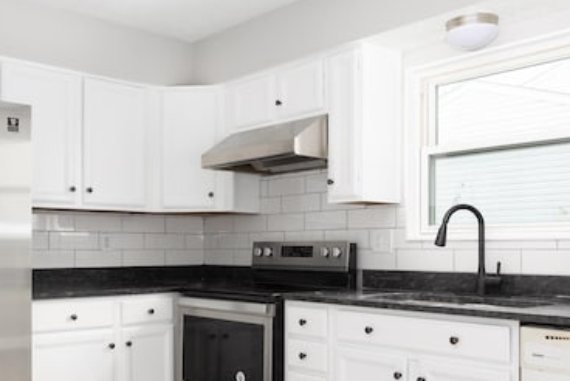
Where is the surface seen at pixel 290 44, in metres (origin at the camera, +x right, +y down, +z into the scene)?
(0.03, -0.84, 3.85)

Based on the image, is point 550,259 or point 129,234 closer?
point 550,259

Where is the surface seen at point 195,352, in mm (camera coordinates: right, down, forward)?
(-493, 894, 3525)

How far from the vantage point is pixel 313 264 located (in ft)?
12.1

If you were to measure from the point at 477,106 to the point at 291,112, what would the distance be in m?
0.96

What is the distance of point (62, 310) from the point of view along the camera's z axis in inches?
126

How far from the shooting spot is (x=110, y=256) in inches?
160

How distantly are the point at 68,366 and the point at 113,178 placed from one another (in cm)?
114

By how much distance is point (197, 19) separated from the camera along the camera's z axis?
162 inches

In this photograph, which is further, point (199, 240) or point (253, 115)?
point (199, 240)

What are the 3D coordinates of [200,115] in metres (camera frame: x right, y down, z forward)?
(-0.53, -0.47, 4.11)

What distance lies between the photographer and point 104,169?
3768 millimetres

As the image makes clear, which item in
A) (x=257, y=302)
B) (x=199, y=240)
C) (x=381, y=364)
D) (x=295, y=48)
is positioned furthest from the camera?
(x=199, y=240)

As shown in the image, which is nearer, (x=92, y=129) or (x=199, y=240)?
(x=92, y=129)

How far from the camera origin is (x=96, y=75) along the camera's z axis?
391 cm

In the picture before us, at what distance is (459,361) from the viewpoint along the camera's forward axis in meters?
2.43

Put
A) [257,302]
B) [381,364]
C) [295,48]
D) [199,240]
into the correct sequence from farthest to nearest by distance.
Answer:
[199,240] > [295,48] > [257,302] > [381,364]

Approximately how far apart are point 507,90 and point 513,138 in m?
0.24

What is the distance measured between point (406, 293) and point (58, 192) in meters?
1.94

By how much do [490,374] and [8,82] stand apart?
2.74 metres

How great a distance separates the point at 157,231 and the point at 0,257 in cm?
160

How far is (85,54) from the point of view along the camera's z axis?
13.0ft

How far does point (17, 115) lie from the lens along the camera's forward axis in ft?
9.51
